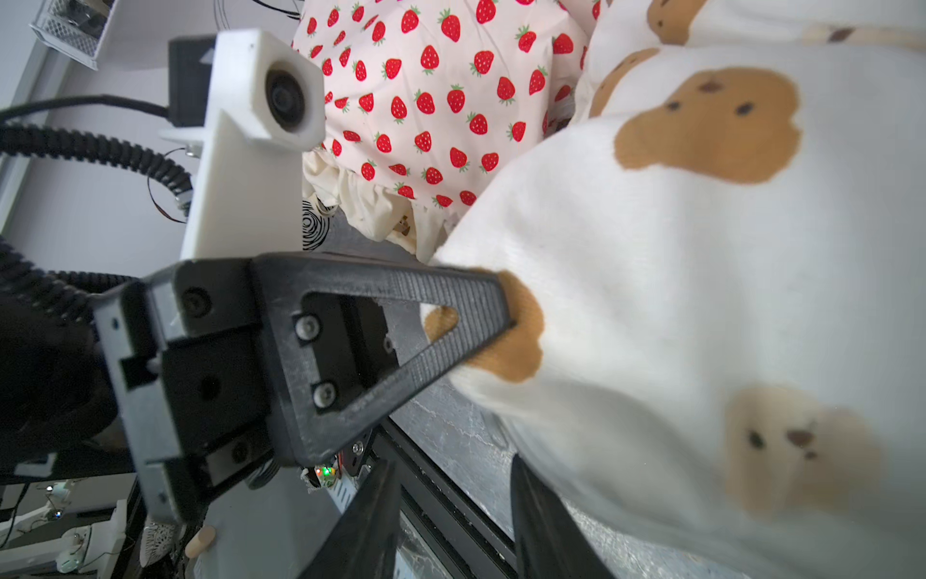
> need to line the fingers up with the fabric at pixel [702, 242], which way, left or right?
right
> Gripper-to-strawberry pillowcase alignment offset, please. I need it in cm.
left: 0.5; up: 11.4
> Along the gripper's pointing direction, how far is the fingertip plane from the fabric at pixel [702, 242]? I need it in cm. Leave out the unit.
0.7
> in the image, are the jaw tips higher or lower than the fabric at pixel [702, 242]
lower
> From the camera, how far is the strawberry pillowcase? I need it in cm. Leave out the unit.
28.7
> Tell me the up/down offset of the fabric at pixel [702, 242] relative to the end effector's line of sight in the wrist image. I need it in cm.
up: 6.4
